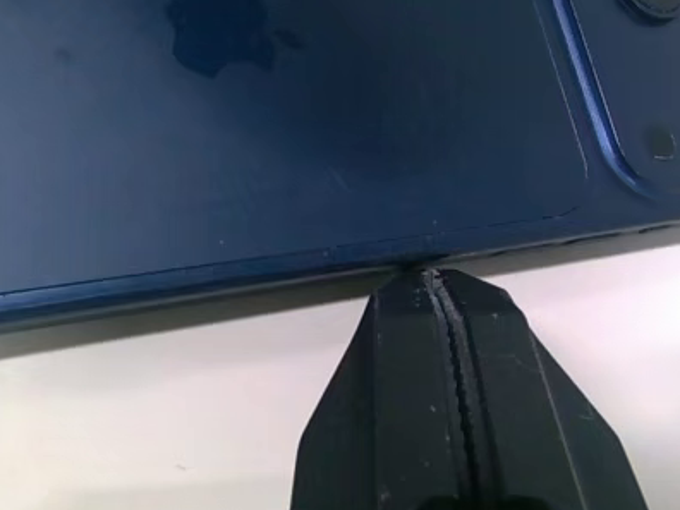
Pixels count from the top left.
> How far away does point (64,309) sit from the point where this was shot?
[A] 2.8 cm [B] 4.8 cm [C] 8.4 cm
[C]
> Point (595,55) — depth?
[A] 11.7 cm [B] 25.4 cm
[A]
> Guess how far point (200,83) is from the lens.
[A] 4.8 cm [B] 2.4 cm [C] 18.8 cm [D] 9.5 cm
[D]
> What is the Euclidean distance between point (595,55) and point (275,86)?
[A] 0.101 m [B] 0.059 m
[B]
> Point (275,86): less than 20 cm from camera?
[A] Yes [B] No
[A]
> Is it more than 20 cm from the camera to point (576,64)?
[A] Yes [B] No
[B]
